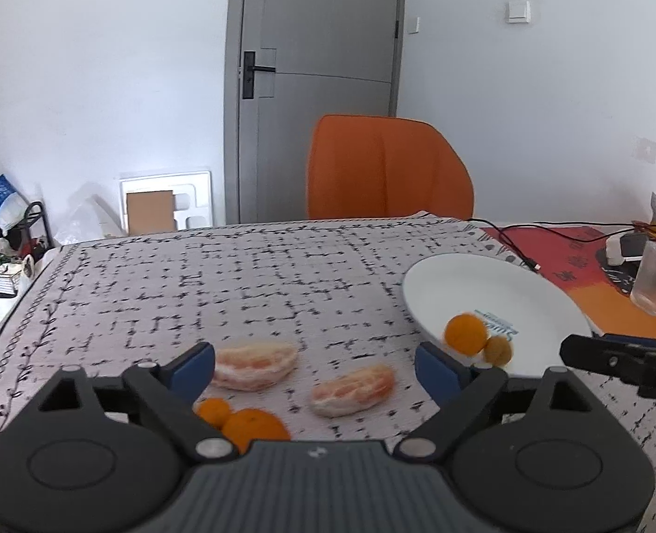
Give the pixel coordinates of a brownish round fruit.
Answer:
(498, 350)

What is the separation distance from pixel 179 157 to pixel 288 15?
2.786 ft

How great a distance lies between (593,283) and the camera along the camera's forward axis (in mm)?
446

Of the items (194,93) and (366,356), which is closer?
(366,356)

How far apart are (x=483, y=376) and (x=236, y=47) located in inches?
64.66

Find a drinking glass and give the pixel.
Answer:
(655, 279)

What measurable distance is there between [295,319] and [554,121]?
3.200ft

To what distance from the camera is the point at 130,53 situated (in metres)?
1.16

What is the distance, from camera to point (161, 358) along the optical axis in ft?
0.82

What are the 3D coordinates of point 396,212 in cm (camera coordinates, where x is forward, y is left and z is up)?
(85.6, -17.3, 13.6)

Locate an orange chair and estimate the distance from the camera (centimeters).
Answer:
[385, 167], 83.1 centimeters

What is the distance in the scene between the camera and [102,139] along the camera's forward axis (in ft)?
4.27

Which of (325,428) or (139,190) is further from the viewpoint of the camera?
(139,190)

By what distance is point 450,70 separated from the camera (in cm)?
121.0

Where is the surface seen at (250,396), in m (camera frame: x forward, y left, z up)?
(0.237, 0.056, -0.095)

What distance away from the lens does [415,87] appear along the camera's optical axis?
147.0 cm

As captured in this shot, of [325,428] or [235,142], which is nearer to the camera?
[325,428]

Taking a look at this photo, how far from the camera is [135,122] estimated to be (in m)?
1.32

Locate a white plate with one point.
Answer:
(483, 284)

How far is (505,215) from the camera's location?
1080mm

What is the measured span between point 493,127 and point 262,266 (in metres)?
1.06
